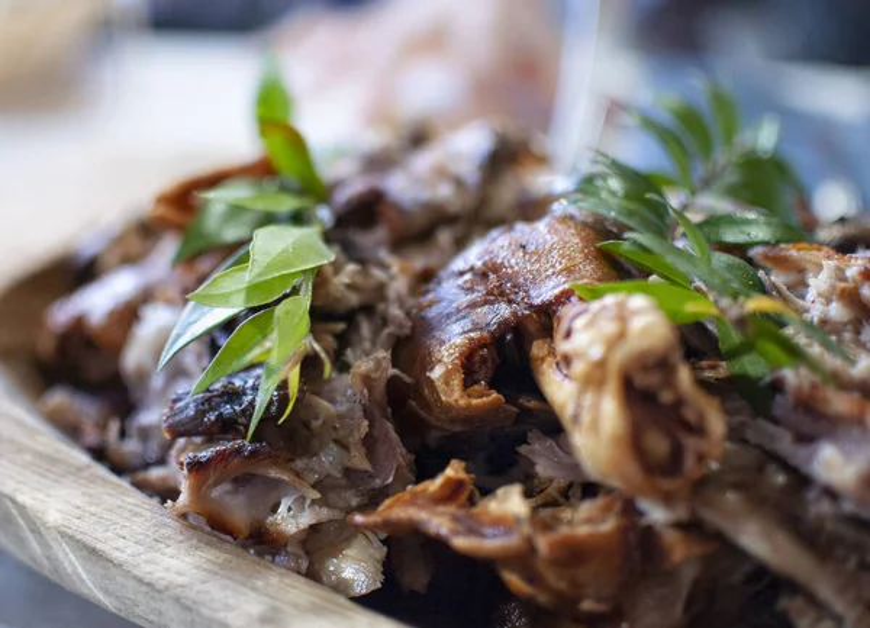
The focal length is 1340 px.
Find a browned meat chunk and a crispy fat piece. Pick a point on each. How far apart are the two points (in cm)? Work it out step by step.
Browned meat chunk: at (492, 314), depth ≈ 35.6 cm
Crispy fat piece: at (544, 541), depth ≈ 30.6 cm
Difference across the image ≈ 5.3 cm
Depth difference = 35.6 - 30.6 = 5.0 cm
Total distance = √(difference across the image² + depth difference²) = √(5.3² + 5.0²) = 7.3 cm
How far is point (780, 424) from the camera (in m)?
0.312
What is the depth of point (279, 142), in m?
0.442
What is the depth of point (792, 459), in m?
0.306
